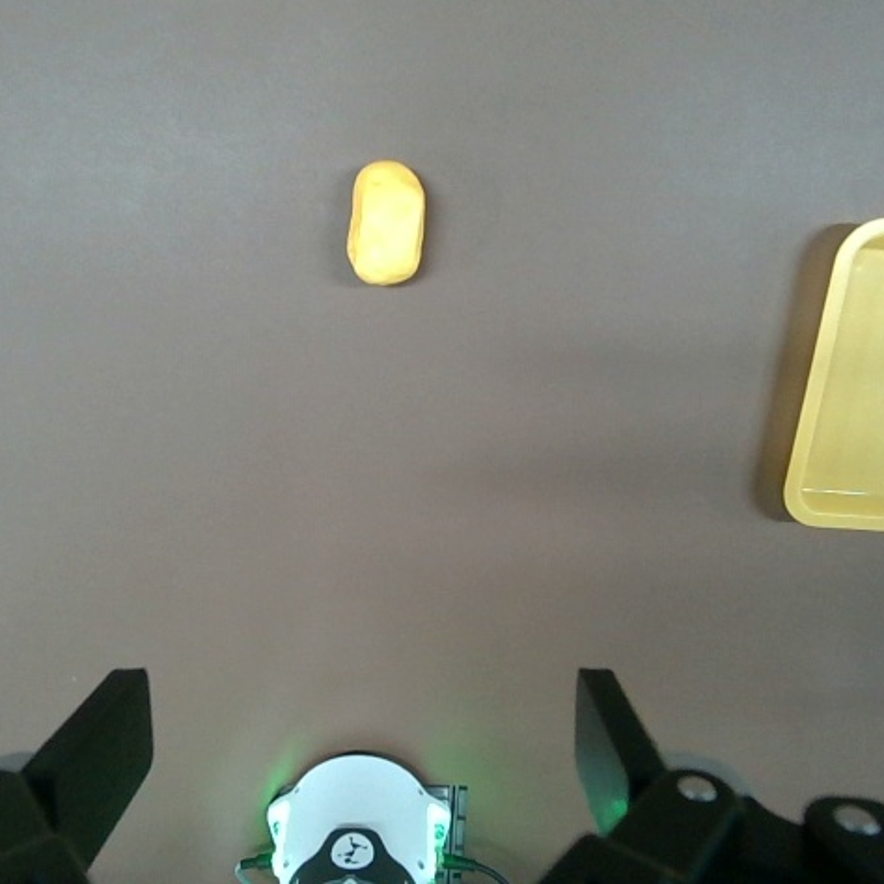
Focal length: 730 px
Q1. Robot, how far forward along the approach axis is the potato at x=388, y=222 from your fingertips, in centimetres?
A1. 39.1

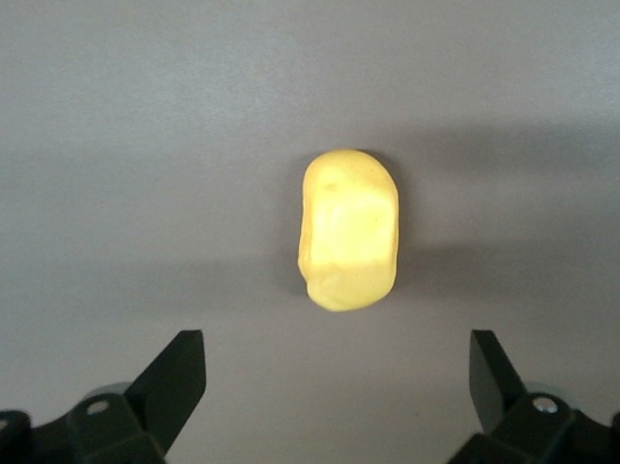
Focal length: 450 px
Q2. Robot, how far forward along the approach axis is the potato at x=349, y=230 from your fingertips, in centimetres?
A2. 6.7

